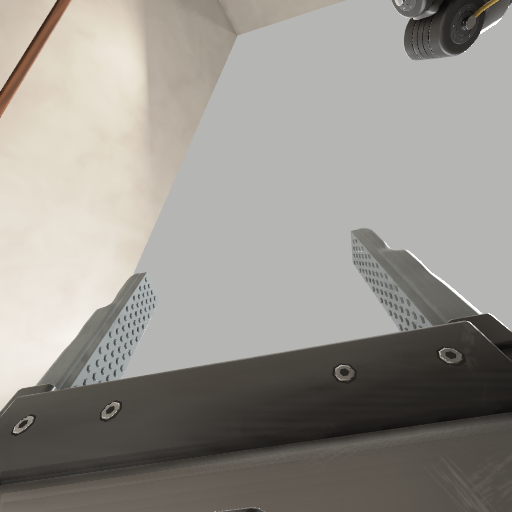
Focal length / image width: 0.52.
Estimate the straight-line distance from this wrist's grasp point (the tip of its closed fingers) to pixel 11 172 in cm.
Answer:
244.0

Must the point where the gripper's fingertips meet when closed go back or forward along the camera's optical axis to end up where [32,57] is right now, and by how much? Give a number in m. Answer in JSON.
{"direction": "forward", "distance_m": 1.469}

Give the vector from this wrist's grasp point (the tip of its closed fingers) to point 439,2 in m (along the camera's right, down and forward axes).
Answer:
(0.263, -0.364, 0.238)

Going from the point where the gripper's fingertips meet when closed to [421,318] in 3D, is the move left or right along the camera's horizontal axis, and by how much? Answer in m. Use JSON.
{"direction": "right", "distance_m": 0.053}

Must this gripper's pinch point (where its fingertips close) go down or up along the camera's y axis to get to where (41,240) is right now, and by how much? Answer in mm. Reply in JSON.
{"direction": "up", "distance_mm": 122}

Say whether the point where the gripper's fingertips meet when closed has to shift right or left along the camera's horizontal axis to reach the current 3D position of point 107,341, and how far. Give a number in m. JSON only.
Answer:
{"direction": "left", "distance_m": 0.055}

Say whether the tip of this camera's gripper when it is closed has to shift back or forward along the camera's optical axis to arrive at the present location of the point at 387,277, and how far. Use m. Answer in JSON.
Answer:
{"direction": "back", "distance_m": 0.047}

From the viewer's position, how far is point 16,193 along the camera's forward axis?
1.905 meters

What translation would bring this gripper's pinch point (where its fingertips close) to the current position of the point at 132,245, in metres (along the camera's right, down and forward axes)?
(-1.197, -0.108, 2.539)

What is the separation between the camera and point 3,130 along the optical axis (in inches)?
70.71

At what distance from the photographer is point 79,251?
230.4cm

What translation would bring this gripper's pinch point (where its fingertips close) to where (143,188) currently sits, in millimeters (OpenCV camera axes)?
(-1086, -660, 2529)

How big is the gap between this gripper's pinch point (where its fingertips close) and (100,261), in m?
2.691

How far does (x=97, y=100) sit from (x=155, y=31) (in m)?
0.915

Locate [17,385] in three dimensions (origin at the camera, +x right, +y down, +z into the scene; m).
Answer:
(-1.815, 0.985, 2.106)

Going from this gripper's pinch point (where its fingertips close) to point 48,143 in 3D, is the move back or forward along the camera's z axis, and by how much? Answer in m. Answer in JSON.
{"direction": "forward", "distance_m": 1.851}

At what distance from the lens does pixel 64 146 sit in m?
2.088

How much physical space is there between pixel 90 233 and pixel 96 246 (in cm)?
12.5

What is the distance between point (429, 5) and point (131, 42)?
9.091 ft

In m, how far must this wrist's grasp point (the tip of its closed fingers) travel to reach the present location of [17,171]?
2.448
